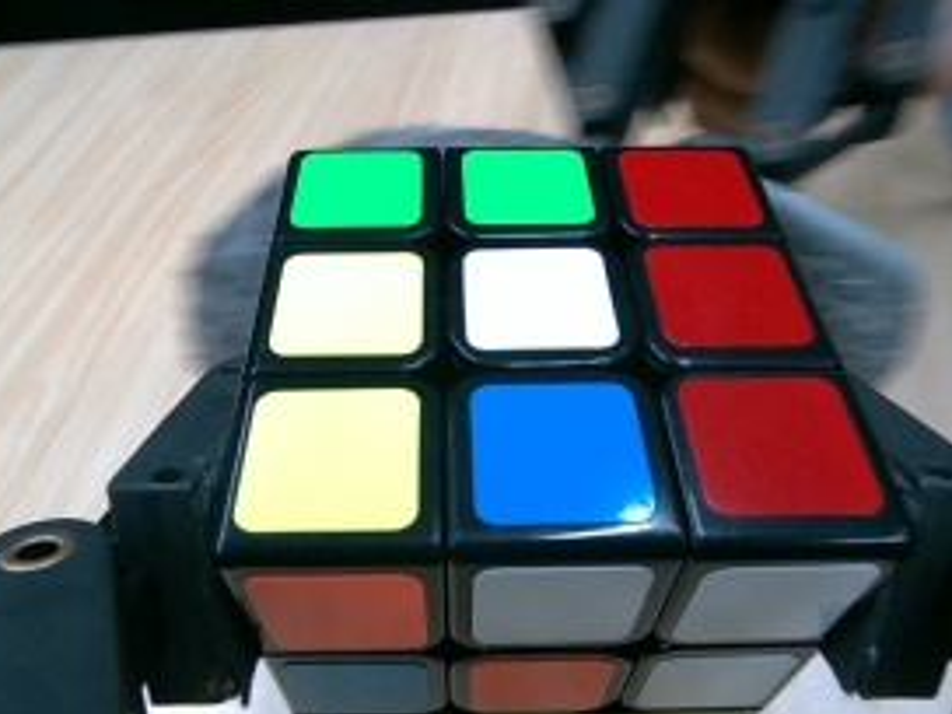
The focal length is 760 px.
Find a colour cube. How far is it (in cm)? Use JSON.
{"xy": [565, 523], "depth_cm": 6.9}
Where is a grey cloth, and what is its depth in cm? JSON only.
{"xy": [859, 271], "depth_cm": 11.4}
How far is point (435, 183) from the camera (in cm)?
9.2
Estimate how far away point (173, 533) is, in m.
0.074
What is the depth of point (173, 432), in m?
0.084
